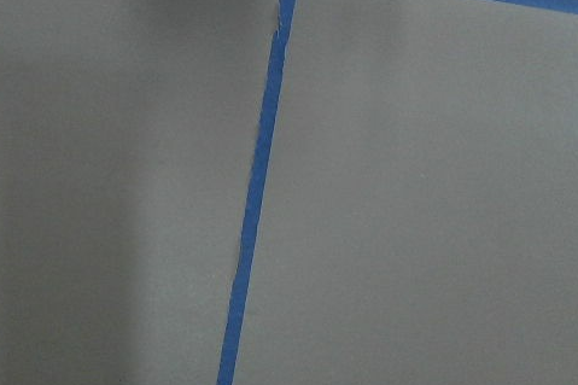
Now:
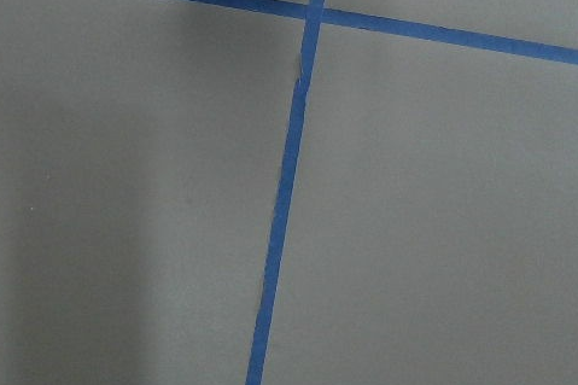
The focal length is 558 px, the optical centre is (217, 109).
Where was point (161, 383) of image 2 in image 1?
[133, 351]
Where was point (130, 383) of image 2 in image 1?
[102, 351]
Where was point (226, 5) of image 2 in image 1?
out of view
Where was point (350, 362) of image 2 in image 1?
[331, 329]
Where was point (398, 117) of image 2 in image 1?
[384, 72]
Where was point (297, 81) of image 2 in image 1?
[275, 34]
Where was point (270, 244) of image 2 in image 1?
[247, 207]
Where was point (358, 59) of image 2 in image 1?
[341, 10]
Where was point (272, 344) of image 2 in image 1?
[249, 311]
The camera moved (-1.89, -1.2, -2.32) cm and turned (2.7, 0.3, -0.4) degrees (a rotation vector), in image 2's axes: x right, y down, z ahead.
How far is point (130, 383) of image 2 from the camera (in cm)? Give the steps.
Match in image 1: (102, 351)
Lens distortion: small
With the camera's turn undone = (102, 351) rotated by (-2.7, -0.3, 0.4) degrees = (95, 382)
Parallax in x = 95 − 130 = -35 px
Pixels from centre = 95 − 217 = -122 px
Depth = (focal length × move right − pixels from centre × move ahead) ÷ parallax = (558 × (-1.89) − (-122) × (-2.32)) ÷ (-35) = (-1054.62 − 283.04) ÷ (-35) = -1337.66 ÷ (-35) = 38.2 cm
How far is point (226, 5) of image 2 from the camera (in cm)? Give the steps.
Match in image 1: out of view, so can't triangulate
Depth by eye ≈ 37.3 cm
